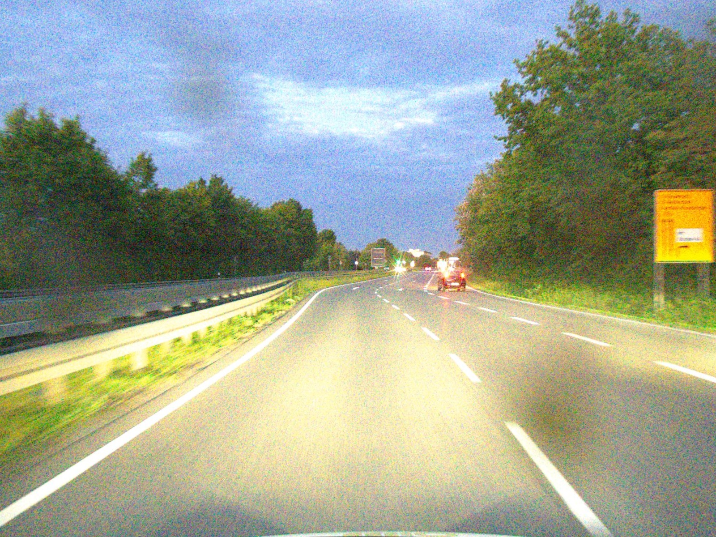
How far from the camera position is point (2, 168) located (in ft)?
135

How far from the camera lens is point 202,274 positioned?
72023 millimetres

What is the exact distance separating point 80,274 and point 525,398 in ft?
143

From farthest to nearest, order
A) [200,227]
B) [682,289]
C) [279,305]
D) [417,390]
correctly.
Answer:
[200,227], [682,289], [279,305], [417,390]

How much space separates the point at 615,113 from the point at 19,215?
3347 cm

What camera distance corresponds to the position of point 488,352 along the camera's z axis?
14.0 m

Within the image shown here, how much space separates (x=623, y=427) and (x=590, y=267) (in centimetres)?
3680

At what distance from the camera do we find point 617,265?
3900 cm

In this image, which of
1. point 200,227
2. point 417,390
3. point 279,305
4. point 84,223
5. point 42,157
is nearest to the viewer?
point 417,390

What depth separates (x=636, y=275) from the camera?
3349 cm

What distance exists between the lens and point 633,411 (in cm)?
829

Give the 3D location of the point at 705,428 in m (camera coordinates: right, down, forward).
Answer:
(3.58, 1.57, 7.43)

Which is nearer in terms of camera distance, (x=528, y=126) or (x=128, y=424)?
(x=128, y=424)

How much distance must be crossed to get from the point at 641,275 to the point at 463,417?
28223 millimetres

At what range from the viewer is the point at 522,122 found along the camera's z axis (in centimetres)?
5085

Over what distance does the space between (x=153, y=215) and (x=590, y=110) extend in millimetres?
35460

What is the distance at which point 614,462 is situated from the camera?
5.94 m

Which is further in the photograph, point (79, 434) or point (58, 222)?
point (58, 222)

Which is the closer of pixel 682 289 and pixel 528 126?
pixel 682 289

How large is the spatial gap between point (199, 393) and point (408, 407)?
257 centimetres

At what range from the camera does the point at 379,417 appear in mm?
7662

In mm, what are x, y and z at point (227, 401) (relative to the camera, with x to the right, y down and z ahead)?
(-1498, 1452, 8275)

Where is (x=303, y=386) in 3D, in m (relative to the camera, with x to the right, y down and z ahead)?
(-0.71, 1.47, 9.47)
